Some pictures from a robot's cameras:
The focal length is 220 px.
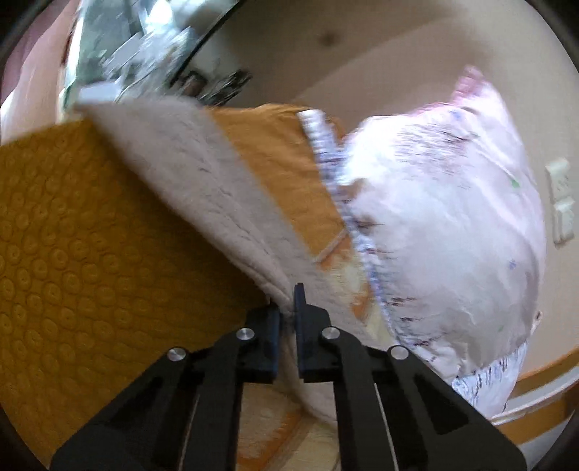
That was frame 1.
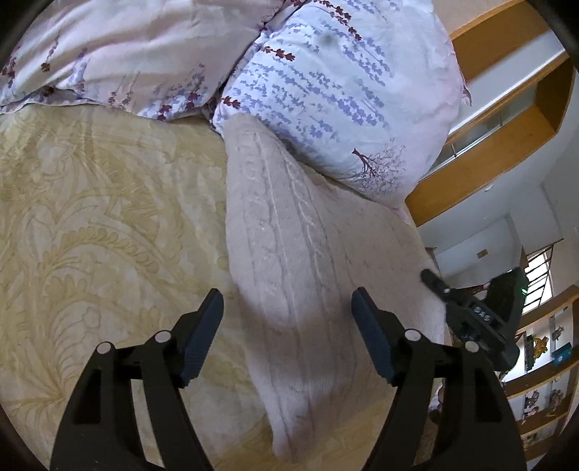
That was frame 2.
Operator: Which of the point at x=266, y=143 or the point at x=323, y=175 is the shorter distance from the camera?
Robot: The point at x=266, y=143.
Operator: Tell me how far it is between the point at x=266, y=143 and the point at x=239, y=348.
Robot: 145 millimetres.
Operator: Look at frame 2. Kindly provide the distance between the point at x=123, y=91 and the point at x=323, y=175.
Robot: 247 millimetres.
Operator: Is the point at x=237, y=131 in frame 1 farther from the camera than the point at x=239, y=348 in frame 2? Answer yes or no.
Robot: Yes.
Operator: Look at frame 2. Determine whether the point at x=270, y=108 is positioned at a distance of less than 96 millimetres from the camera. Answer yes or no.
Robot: No.
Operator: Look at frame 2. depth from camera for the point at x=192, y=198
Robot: 150 millimetres.
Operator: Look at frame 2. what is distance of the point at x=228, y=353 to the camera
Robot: 118 millimetres.
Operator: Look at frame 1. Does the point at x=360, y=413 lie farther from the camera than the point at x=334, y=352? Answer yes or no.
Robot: No.
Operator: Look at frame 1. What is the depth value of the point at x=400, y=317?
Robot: 288 millimetres.
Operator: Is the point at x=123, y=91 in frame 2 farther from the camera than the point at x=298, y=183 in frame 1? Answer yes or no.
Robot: No.
